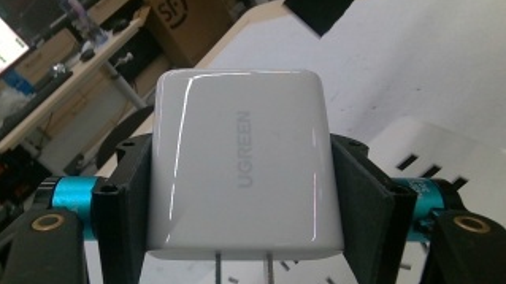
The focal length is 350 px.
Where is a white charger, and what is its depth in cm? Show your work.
Location: (243, 200)
Opposite edges: (151, 196), (337, 196)
Span in pixels = 337 - 151 = 186 px
Physical span ≈ 4.6 cm
Depth = focal length * physical span / span in pixels = 350 * 4.6 / 186 = 8.7 cm
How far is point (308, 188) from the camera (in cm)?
8.5
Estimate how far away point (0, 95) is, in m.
1.561
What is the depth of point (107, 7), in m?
2.491
